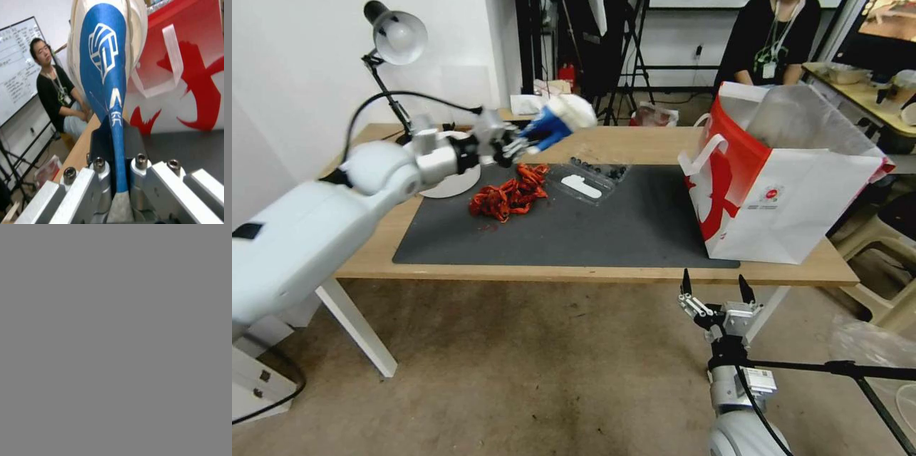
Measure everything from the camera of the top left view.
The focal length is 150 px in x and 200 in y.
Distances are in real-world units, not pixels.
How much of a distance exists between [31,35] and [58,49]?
23.61 inches

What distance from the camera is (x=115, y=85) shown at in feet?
0.378

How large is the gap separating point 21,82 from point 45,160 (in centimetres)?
99.8

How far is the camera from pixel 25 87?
7.405ft

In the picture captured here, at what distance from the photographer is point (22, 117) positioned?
2.326m

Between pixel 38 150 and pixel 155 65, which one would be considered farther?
pixel 38 150

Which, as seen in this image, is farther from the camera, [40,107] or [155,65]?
[40,107]

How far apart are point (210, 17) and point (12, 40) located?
2588 millimetres

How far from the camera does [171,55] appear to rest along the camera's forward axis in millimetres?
360

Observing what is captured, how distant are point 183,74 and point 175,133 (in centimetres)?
15.3

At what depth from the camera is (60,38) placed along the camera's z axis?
308.6 cm

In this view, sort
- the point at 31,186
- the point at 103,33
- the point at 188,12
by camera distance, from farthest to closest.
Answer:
1. the point at 31,186
2. the point at 188,12
3. the point at 103,33

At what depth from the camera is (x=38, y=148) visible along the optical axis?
2.513 m

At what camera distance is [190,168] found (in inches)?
15.15

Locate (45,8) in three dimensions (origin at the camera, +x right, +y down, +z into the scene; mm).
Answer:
(-1301, -1519, 2853)

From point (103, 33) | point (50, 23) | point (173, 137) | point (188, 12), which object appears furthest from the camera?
point (50, 23)

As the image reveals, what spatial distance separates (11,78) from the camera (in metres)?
2.082

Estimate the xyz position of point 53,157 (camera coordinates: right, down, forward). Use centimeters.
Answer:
(-68.4, 39.8, 171.7)

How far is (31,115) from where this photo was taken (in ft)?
8.083

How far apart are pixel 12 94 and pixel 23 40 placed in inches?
27.85

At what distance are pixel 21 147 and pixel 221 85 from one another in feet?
8.481

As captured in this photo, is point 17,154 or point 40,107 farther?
point 40,107

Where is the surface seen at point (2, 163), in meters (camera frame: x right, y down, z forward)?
(-1.498, 0.527, 1.938)
